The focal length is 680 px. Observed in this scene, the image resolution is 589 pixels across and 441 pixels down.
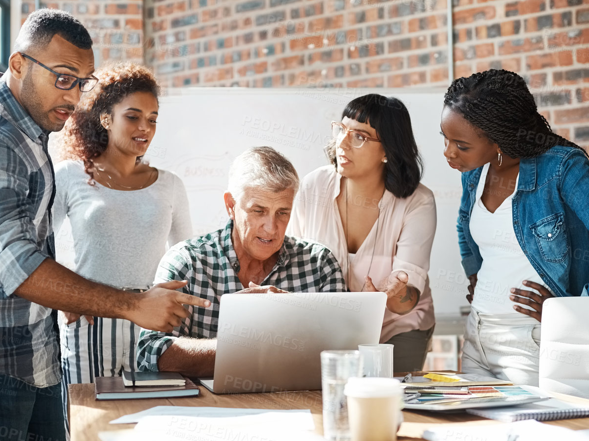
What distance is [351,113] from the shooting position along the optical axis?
7.73 feet

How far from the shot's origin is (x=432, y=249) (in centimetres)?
335

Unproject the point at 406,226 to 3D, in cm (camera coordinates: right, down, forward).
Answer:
(38, 2, 232)

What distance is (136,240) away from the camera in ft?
7.72

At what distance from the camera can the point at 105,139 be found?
242cm

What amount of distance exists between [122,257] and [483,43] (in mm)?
2360

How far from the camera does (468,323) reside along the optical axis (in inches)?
82.2

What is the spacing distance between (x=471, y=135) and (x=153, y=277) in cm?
121

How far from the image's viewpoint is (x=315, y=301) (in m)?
1.35

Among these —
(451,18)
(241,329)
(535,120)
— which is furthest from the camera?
(451,18)

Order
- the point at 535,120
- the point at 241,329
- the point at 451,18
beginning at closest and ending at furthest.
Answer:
the point at 241,329
the point at 535,120
the point at 451,18

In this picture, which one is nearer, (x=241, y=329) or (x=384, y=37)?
(x=241, y=329)

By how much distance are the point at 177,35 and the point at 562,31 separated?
214 cm

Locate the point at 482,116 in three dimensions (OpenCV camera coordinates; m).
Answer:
(0.56, -0.31, 2.07)

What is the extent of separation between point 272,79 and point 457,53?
1029 mm

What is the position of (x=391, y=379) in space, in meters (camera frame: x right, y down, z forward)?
(0.14, 0.24, 1.00)

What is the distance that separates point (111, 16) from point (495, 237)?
2.70 metres

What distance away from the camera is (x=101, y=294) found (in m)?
1.49

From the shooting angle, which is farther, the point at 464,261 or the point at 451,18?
the point at 451,18

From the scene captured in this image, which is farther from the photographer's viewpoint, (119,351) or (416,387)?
(119,351)

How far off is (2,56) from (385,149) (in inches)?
95.8

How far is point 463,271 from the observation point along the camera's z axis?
3293 millimetres

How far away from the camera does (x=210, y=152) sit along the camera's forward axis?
3327 millimetres
